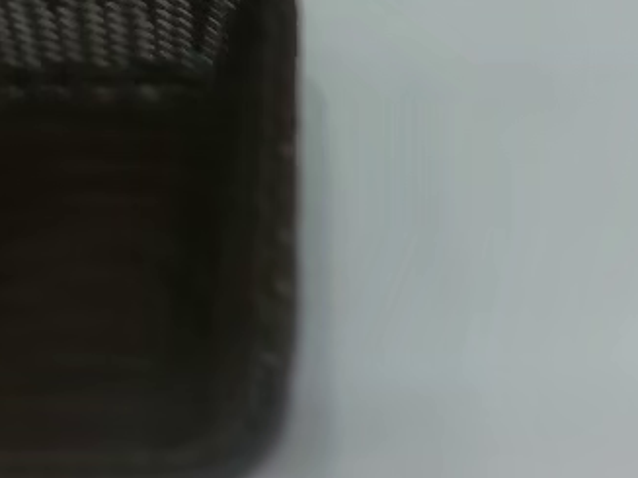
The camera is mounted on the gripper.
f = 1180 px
Q1. For this image, determine the depth of the black basket at (43, 237). Answer in inches. Roughly is fine.
A1. approx. 20 in

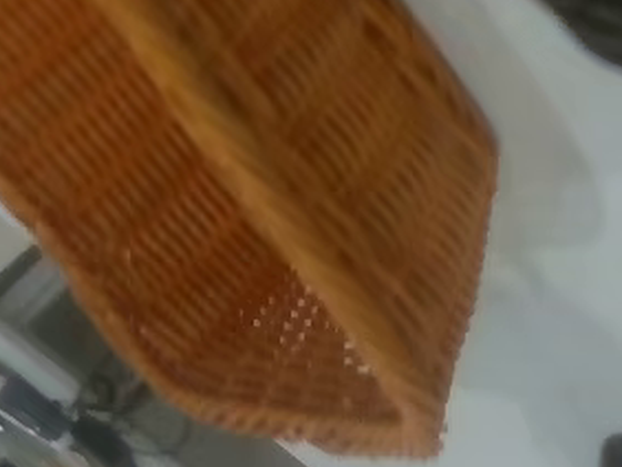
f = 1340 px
Q2. For this image, determine the depth of point (539, 71). Answer in inches. Roughly is fine.
A2. approx. 14 in

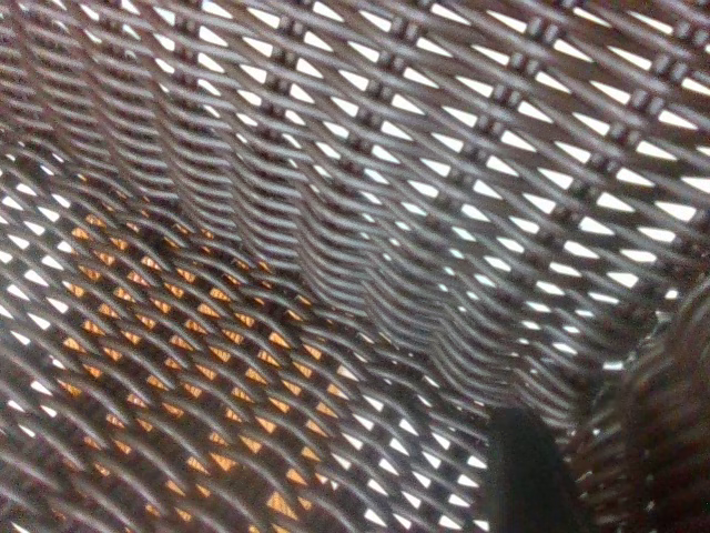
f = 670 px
Q3. For this image, determine the depth of point (657, 499). Answer in inches. Roughly is fine.
A3. approx. 5 in

